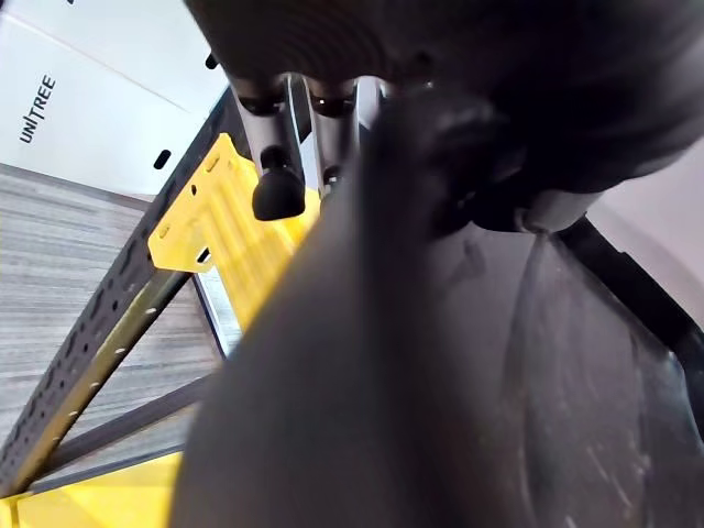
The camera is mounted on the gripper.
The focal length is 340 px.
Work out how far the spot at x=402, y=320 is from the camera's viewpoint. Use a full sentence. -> The spot at x=402, y=320 appears at a camera distance of 8 cm.
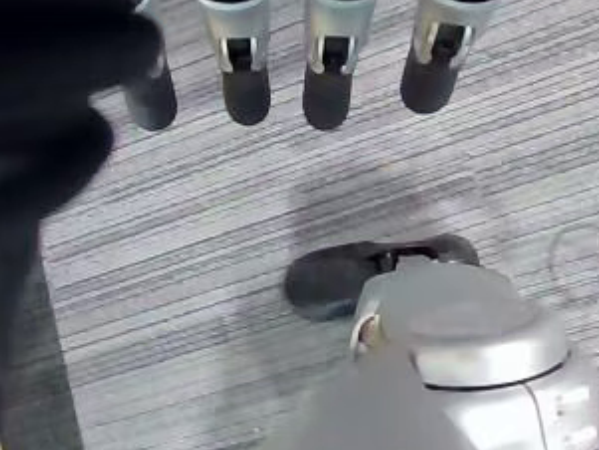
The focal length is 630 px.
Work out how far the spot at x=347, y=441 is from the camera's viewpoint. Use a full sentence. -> The spot at x=347, y=441 appears at a camera distance of 23 cm.
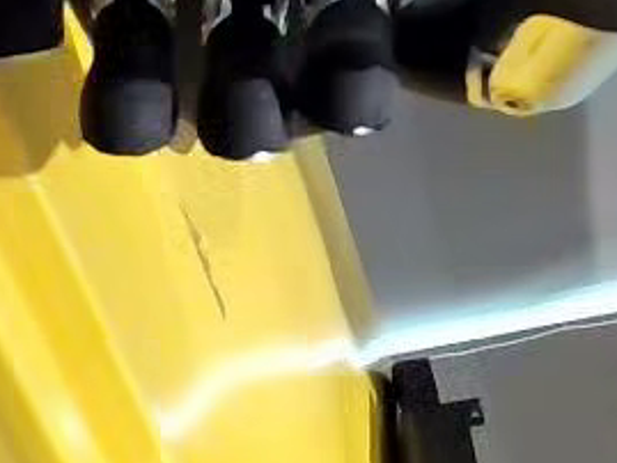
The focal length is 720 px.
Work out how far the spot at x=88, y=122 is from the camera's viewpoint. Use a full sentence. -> The spot at x=88, y=122 appears at a camera distance of 9 cm.
